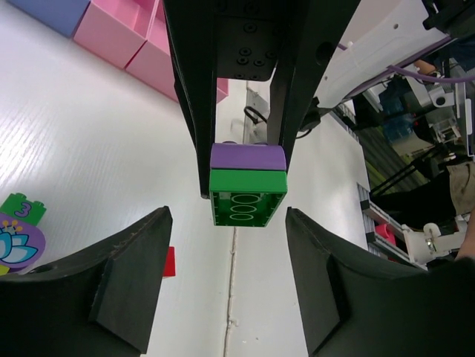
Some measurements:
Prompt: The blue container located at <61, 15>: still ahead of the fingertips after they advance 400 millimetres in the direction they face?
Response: no

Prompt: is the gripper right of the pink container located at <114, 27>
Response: yes

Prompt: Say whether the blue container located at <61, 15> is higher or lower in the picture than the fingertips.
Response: higher

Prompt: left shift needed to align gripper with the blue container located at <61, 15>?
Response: yes

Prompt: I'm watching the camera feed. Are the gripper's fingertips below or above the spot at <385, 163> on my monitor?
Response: below

